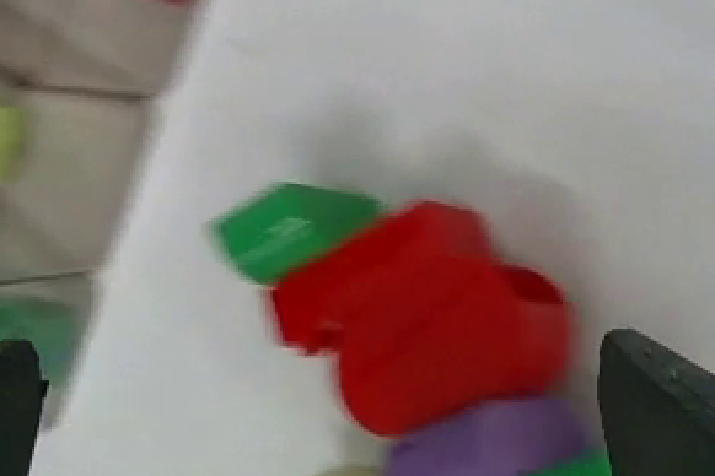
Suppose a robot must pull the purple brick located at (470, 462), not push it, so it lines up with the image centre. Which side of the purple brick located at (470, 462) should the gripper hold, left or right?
left
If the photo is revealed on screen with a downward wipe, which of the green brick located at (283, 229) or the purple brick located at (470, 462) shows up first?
the green brick
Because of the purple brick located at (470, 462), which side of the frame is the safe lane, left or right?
left
